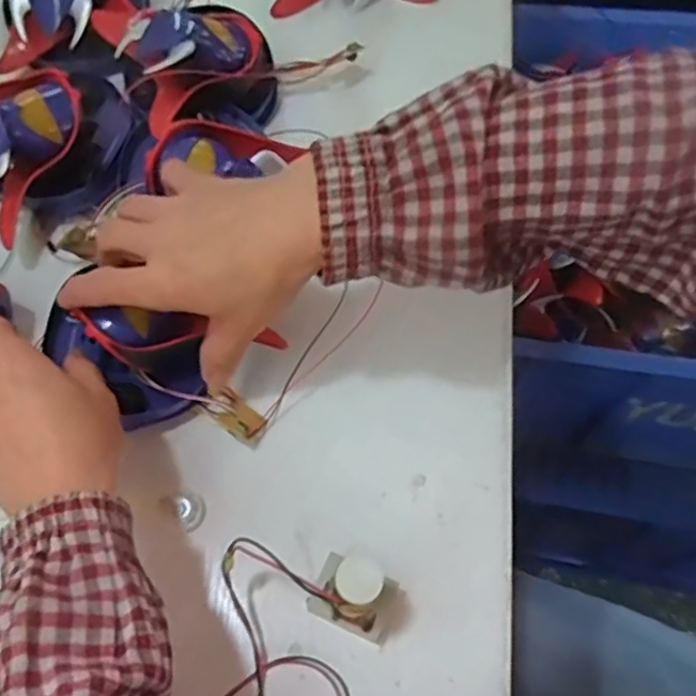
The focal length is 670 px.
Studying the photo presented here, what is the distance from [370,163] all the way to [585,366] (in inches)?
14.19

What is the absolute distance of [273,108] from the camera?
52.8 centimetres

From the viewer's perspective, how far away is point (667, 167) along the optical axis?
287 millimetres

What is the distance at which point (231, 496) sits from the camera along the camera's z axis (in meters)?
0.393

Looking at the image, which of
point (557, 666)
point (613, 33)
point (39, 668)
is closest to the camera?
point (39, 668)

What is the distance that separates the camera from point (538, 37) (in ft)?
2.475

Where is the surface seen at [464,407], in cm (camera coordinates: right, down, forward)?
(7.0, 3.9, 42.2)

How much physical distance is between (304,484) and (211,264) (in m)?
0.152

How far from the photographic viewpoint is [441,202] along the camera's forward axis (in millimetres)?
299

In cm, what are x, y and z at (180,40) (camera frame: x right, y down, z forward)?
(-11.2, -19.9, 45.3)

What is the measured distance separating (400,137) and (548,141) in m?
0.062

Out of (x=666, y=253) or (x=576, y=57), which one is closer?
(x=666, y=253)

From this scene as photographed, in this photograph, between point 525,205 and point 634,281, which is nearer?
point 525,205

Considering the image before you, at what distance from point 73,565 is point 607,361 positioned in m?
0.474

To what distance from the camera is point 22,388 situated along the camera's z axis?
305 mm

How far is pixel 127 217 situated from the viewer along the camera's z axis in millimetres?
363

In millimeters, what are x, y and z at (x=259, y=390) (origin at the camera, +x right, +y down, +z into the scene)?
(-58, 28, 420)

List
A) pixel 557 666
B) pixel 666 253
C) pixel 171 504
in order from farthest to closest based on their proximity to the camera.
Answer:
pixel 557 666 → pixel 171 504 → pixel 666 253

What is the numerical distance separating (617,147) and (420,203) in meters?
0.079

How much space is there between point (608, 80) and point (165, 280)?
8.28 inches

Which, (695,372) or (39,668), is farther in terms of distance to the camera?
(695,372)

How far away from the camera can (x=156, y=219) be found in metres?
0.352

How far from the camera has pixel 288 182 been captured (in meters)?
0.320
